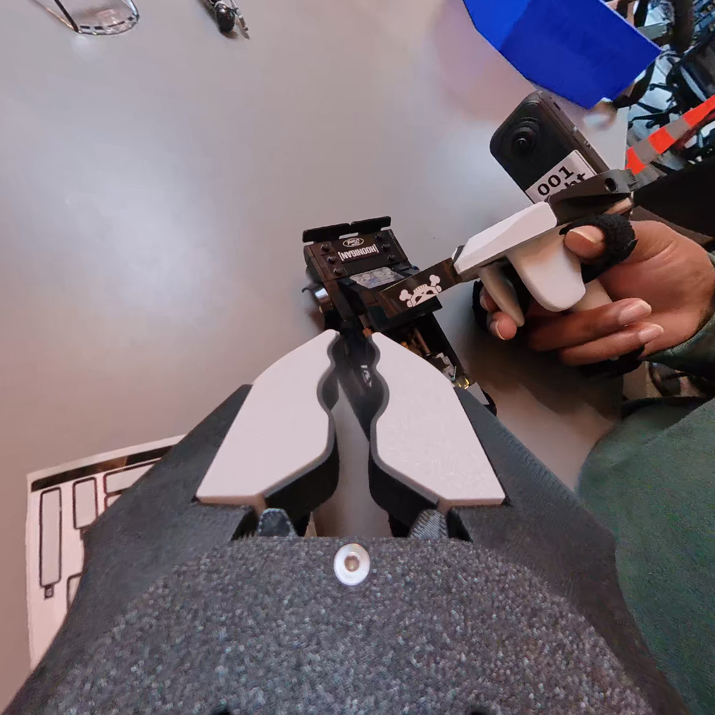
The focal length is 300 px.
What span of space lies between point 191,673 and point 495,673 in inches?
1.53

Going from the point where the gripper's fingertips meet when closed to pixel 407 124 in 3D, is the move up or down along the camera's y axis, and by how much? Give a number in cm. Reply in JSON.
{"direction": "up", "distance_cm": 21.6}

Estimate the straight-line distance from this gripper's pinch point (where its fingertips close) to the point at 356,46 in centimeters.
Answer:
33.9

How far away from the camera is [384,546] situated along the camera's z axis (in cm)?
5.1

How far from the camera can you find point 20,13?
17.3cm

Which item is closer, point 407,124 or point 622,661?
point 622,661

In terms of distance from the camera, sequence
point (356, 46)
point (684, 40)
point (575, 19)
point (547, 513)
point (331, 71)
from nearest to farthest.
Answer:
point (547, 513) → point (331, 71) → point (356, 46) → point (575, 19) → point (684, 40)

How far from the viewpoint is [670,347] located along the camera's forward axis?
0.206 m

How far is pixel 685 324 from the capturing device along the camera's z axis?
0.193m

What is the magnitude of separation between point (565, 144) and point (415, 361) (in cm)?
21.9

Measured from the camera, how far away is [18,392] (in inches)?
4.81

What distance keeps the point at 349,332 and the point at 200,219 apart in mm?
112

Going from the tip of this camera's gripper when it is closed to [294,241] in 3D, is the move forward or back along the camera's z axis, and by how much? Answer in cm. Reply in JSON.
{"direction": "forward", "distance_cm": 5.5}

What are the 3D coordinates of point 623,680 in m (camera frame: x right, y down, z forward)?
(0.034, 0.042, 0.039)

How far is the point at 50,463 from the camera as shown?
119 mm

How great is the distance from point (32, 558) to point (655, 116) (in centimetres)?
455.7

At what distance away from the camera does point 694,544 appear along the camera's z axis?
6.17 inches

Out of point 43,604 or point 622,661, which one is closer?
point 622,661

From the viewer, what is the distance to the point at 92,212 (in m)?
0.155

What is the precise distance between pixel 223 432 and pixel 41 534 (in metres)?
0.102

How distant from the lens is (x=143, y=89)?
190 mm

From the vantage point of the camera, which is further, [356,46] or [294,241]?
[356,46]

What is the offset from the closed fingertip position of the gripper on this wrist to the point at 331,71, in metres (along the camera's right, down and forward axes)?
(-0.022, -0.249, 0.127)

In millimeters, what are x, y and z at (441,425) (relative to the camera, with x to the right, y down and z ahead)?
(23, 18, 81)

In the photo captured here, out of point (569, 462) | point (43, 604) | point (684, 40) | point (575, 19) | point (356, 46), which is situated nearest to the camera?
point (43, 604)

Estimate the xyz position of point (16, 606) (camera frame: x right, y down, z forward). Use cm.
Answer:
(-11.9, 8.7, 10.5)

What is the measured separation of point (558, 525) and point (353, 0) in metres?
0.499
